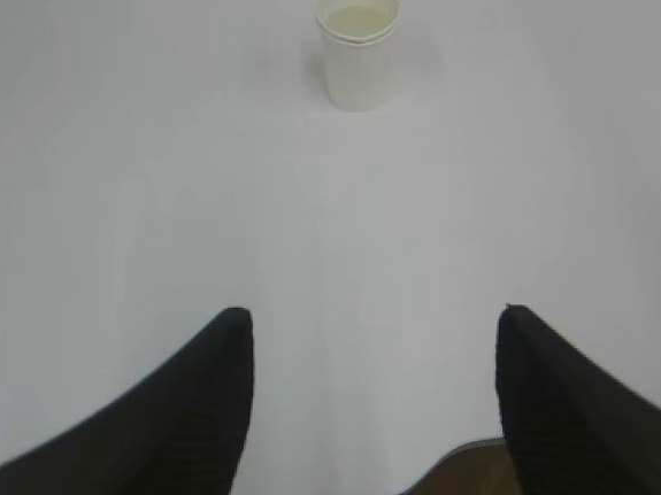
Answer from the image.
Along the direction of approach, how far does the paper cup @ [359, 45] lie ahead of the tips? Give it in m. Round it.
0.34
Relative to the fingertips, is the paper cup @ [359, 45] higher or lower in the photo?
higher
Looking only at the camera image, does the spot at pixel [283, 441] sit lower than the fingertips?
yes
